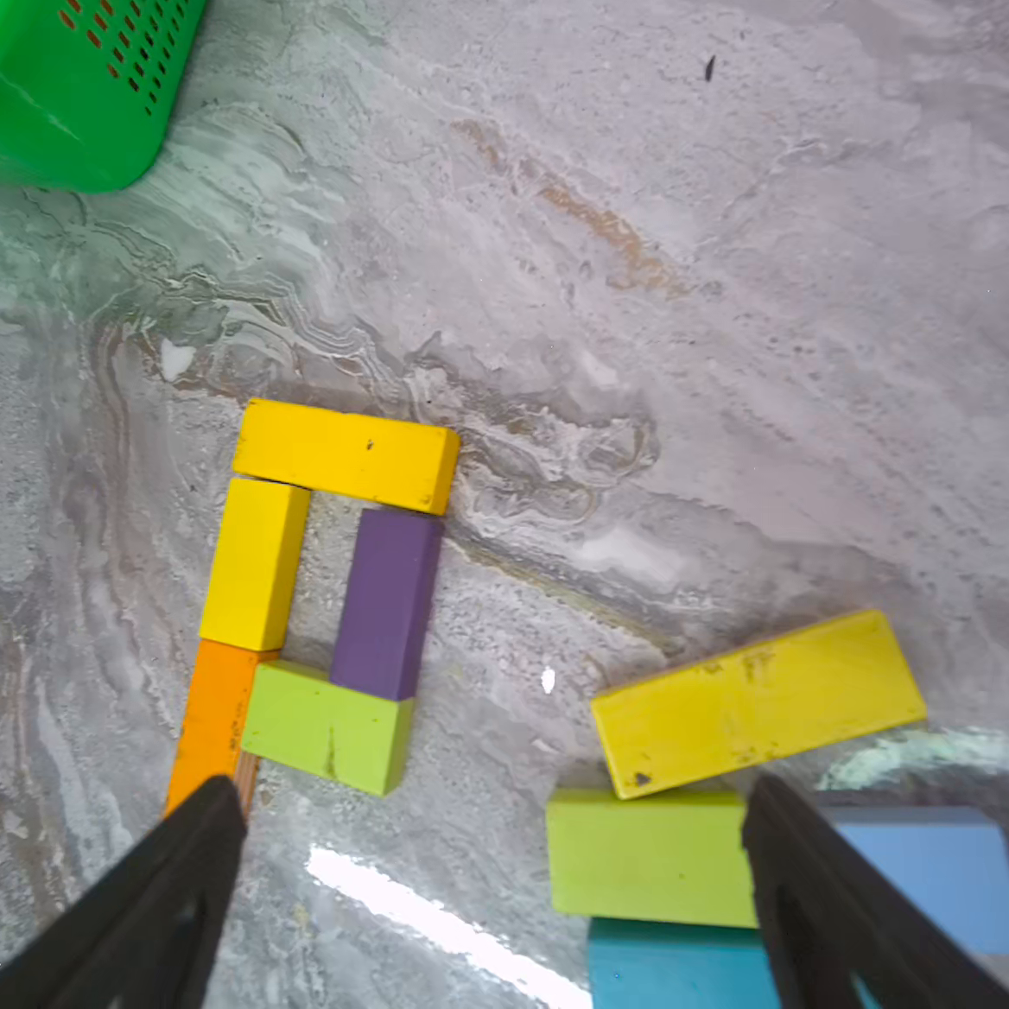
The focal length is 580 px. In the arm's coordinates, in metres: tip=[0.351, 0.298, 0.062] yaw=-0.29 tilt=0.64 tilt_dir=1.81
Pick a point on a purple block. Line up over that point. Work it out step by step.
Purple block: at (396, 549)
Where the gripper would land: (579, 699)
Error right in the picture ≈ -0.053 m
Error up in the picture ≈ 0.038 m
Picture right, in the arm's axes = (cos(yaw), sin(yaw)) = (cos(-0.29), sin(-0.29)) = (0.958, -0.286)
Picture up, in the arm's axes = (-sin(yaw), cos(yaw)) = (0.286, 0.958)
Move = error right × picture right + error up × picture up = -0.053 × (0.958, -0.286) + 0.038 × (0.286, 0.958) = (-0.040, 0.052) m
New position = tip + move = (0.351, 0.298) + (-0.040, 0.052) = (0.311, 0.350) m
Length of the move = √((-0.040)² + 0.052²) = 0.066 m
Lined up before moving (within 0.02 m)? 0.066 ≥ 0.02, so no
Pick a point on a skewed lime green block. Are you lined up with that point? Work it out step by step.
Skewed lime green block: at (315, 726)
Where the gripper would land: (579, 699)
Error right in the picture ≈ -0.080 m
Error up in the picture ≈ -0.013 m
Picture right, in the arm's axes = (cos(yaw), sin(yaw)) = (cos(-0.29), sin(-0.29)) = (0.958, -0.286)
Picture up, in the arm's axes = (-sin(yaw), cos(yaw)) = (0.286, 0.958)
Move = error right × picture right + error up × picture up = -0.080 × (0.958, -0.286) + (-0.013) × (0.286, 0.958) = (-0.080, 0.010) m
New position = tip + move = (0.351, 0.298) + (-0.080, 0.010) = (0.271, 0.308) m
Length of the move = √((-0.080)² + 0.010²) = 0.081 m
Lined up (within 0.02 m)? 0.081 ≥ 0.02, so no
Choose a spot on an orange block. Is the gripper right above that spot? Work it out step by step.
Orange block: at (223, 675)
Where the gripper would land: (579, 699)
Error right in the picture ≈ -0.116 m
Error up in the picture ≈ -0.002 m
Picture right, in the arm's axes = (cos(yaw), sin(yaw)) = (cos(-0.29), sin(-0.29)) = (0.958, -0.286)
Picture up, in the arm's axes = (-sin(yaw), cos(yaw)) = (0.286, 0.958)
Move = error right × picture right + error up × picture up = -0.116 × (0.958, -0.286) + (-0.002) × (0.286, 0.958) = (-0.112, 0.031) m
New position = tip + move = (0.351, 0.298) + (-0.112, 0.031) = (0.239, 0.329) m
Length of the move = √((-0.112)² + 0.031²) = 0.116 m
Lined up (within 0.02 m)? 0.116 ≥ 0.02, so no
